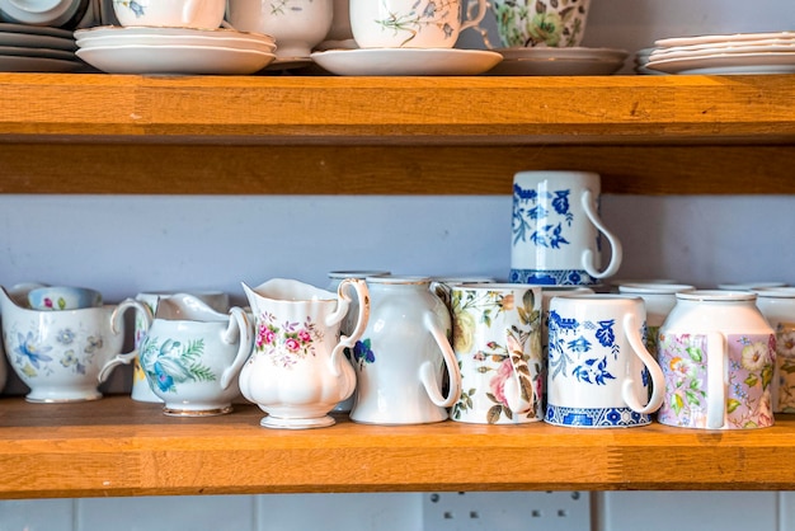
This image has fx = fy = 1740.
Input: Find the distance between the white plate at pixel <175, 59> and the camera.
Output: Its depth is about 4.0 feet.
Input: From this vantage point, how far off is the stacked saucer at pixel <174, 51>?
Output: Approximately 4.0 feet.
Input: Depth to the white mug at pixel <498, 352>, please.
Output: Somewhere near 4.3 feet.
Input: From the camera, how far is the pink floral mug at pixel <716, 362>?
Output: Roughly 4.1 feet from the viewpoint.
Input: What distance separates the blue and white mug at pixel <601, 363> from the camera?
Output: 4.2 feet.
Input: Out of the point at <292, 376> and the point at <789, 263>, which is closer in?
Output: The point at <292, 376> is closest.
